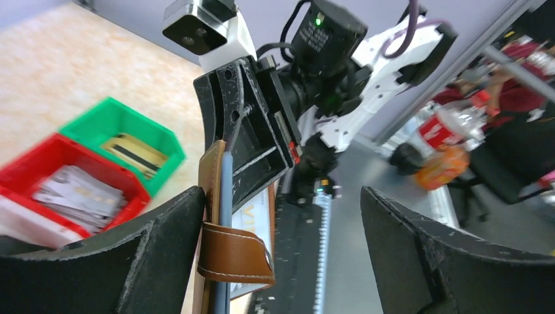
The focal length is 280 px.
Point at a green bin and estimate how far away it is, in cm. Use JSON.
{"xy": [110, 120], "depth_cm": 55.9}
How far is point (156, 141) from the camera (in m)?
0.576
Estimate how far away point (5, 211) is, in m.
0.378
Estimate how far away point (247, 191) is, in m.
0.225
